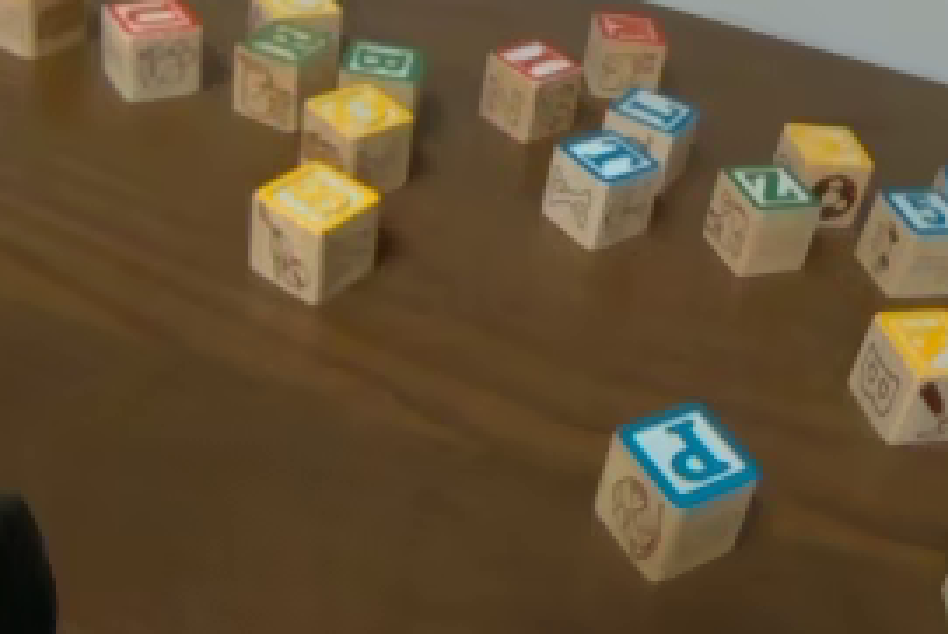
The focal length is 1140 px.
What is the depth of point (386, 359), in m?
0.349
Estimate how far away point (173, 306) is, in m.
0.350
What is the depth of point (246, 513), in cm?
29.2
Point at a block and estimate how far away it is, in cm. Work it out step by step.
Location: (673, 492)
Endpoints: (623, 425), (724, 551)
Size in the image = sqrt((724 - 623)**2 + (551 - 425)**2) = 161 px
True size ~ 4.4 cm
Distance = focal length * true size / size in the image = 1140 * 4.4 / 161 = 31.2 cm
